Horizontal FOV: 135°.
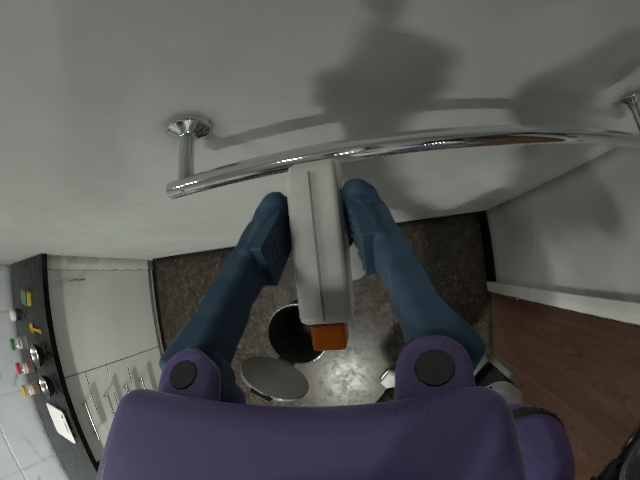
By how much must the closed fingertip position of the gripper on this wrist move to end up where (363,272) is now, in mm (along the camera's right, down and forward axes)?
(44, 47, 132)

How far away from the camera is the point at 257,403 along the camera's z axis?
4.379 ft

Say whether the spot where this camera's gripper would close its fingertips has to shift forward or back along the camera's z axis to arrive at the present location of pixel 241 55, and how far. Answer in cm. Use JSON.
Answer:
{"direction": "forward", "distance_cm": 2.5}

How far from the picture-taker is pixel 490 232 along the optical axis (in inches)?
44.19

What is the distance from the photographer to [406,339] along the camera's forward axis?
75 millimetres

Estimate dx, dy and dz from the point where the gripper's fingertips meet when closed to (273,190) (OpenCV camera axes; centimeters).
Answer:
(-8.9, -8.1, 37.5)

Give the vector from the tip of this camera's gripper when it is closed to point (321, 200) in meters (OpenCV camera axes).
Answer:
(0.001, -0.003, -0.017)

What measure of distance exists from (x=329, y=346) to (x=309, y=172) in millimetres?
80

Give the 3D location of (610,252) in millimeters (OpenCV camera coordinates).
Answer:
(712, 31, 386)

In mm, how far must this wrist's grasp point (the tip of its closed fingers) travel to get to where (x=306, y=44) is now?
129

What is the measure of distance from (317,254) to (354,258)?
4.61 inches

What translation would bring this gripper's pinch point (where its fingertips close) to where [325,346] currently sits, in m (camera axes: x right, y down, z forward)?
(0.003, 0.064, -0.016)

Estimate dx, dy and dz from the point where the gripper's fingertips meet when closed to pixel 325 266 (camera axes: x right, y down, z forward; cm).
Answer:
(0.3, 2.6, -1.9)

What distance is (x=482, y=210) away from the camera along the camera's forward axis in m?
1.131

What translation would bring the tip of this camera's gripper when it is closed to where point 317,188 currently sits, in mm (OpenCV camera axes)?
(-1, -8, -17)

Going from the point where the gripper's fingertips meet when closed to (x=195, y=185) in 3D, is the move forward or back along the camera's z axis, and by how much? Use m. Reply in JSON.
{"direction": "forward", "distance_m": 0.086}

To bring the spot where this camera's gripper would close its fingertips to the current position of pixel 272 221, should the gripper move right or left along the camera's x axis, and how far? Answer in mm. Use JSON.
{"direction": "left", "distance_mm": 20}

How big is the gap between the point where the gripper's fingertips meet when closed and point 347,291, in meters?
0.043

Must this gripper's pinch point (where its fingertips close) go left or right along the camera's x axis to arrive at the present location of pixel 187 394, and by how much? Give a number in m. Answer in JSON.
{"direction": "left", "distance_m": 0.034}

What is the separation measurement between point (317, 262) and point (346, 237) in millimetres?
24
